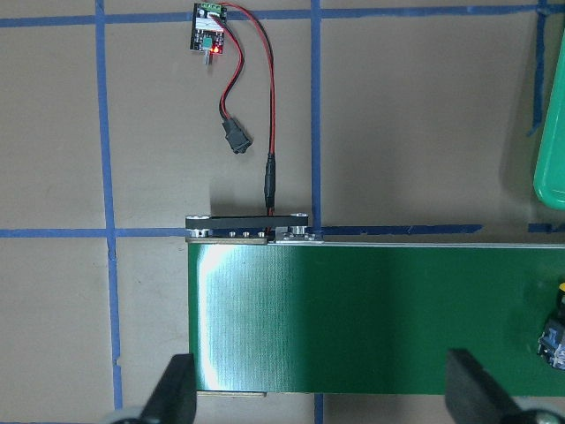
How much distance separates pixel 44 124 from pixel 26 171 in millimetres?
58

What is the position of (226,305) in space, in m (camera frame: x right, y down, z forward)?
(-0.057, 0.090, 0.403)

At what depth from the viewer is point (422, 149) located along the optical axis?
45.4cm

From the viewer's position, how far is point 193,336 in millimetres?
407

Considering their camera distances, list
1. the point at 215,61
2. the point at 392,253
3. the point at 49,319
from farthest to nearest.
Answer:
the point at 49,319
the point at 215,61
the point at 392,253

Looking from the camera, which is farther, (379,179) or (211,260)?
(379,179)

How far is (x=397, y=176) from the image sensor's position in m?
0.46

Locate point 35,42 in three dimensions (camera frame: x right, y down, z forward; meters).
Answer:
(-0.279, -0.192, 0.457)

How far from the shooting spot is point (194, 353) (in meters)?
0.41

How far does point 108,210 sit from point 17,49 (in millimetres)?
206

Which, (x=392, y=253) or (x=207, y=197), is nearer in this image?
(x=392, y=253)

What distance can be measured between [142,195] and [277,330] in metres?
0.22

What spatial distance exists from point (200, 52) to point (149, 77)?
6.4 cm

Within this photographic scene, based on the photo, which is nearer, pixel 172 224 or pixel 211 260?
pixel 211 260

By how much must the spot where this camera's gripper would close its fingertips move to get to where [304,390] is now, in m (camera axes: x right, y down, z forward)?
(0.007, 0.118, 0.245)

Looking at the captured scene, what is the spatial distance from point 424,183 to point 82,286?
411 millimetres

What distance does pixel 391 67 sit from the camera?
44.7 cm

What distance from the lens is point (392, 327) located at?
15.68 inches

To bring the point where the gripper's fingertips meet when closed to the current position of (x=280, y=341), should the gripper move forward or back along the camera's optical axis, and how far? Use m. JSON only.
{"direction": "forward", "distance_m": 0.243}

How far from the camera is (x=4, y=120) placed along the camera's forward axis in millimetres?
466

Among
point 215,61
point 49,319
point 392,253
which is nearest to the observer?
point 392,253

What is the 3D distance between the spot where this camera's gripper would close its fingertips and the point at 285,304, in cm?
24.3

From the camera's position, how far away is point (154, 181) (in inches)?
18.36

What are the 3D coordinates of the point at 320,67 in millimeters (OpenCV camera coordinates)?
(40, -160, 449)

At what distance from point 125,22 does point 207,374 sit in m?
0.39

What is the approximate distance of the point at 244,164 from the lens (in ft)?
1.51

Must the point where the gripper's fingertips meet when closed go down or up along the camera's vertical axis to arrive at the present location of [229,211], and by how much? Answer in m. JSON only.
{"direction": "up", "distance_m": 0.060}
